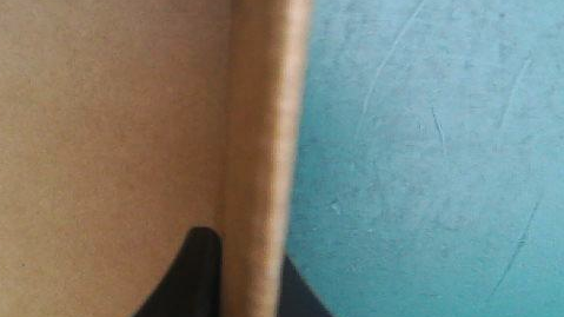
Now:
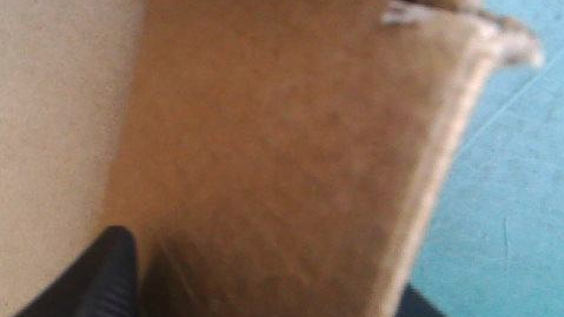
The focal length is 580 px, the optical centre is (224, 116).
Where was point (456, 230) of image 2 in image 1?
[395, 124]
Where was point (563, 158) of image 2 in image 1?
[469, 49]
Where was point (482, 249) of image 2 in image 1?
[419, 136]
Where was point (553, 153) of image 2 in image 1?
[460, 47]
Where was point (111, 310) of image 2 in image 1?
on the gripper
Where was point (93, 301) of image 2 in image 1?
on the gripper
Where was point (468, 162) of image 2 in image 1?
[393, 65]
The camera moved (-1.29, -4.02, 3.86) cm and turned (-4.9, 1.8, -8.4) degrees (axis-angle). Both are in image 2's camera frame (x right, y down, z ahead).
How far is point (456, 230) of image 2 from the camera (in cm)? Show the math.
Match in image 1: (395, 124)
Lens distortion: small
Without the rotation = (395, 124) rotated by (4.9, -1.8, 8.4) degrees = (376, 98)
Parallax in y = 98 - 230 = -132 px
Pixels from centre = 98 - 116 = -18 px
Depth = (focal length * move down - pixels from centre * move ahead) / parallax = (580 * (-4.02) - (-18) * 3.86) / (-132) = (-2331.6 - (-69.48)) / (-132) = -2262.12 / (-132) = 17.1 cm
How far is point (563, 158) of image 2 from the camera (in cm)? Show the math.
Match in image 1: (469, 49)
Lens distortion: small
Without the rotation = (469, 49) rotated by (4.9, -1.8, 8.4) degrees = (461, 35)
Parallax in y = 35 - 158 = -123 px
Pixels from centre = 35 - 116 = -81 px
Depth = (focal length * move down - pixels from centre * move ahead) / parallax = (580 * (-4.02) - (-81) * 3.86) / (-123) = (-2331.6 - (-312.66)) / (-123) = -2018.94 / (-123) = 16.4 cm
